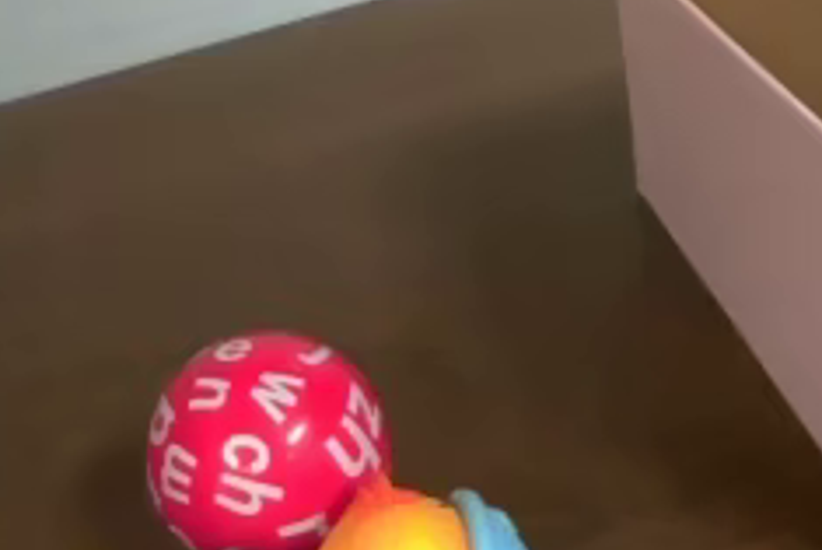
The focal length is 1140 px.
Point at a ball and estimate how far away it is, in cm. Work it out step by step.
Location: (267, 439)
Opposite edges: (178, 537), (340, 358)
Size in the image = sqrt((340 - 178)^2 + (537 - 358)^2) = 241 px
Actual size: about 6.2 cm
Depth = focal length * actual size / size in the image = 1140 * 6.2 / 241 = 29.3 cm
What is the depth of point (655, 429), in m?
0.329
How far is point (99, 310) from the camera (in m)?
0.442
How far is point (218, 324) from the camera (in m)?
0.418
